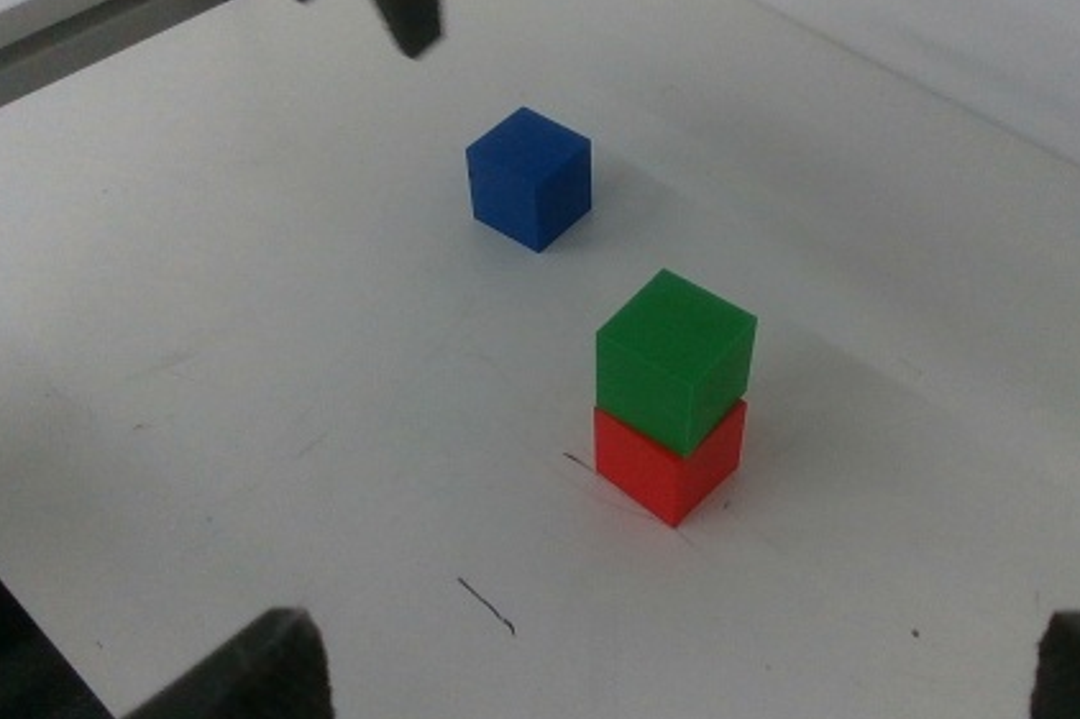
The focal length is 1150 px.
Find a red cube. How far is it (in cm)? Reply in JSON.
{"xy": [666, 482], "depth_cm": 52.7}
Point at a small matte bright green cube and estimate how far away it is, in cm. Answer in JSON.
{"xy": [679, 339], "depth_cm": 48.5}
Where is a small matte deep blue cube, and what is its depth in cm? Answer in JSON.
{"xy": [531, 157], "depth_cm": 63.6}
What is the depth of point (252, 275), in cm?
64.8
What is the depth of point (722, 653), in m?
0.50
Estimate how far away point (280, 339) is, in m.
0.62
